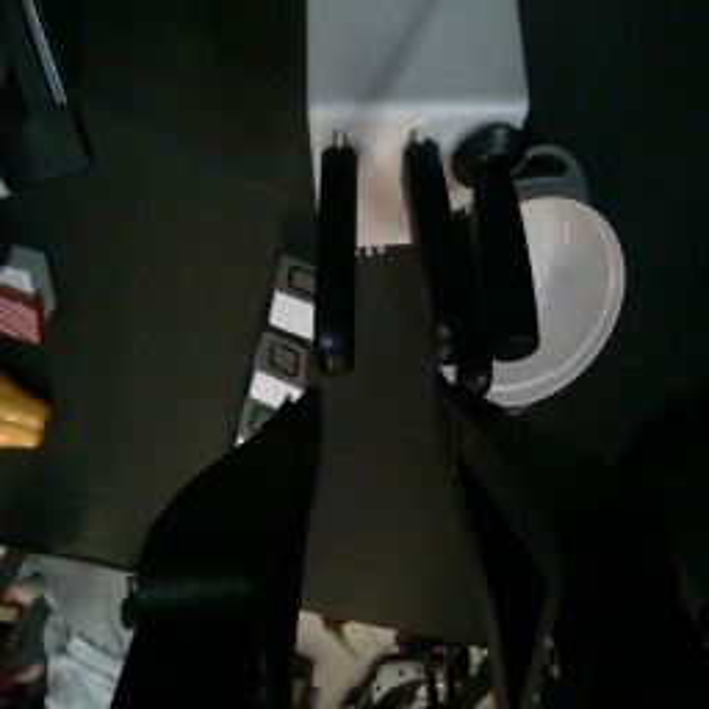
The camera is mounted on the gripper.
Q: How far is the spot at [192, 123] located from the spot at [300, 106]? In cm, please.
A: about 6.6 cm
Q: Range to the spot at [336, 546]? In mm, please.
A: about 475 mm
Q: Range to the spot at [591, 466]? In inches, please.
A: about 3.3 in
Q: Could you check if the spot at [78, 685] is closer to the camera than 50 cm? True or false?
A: false
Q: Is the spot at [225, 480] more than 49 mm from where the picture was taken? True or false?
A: true
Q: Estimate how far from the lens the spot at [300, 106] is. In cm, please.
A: about 25.6 cm
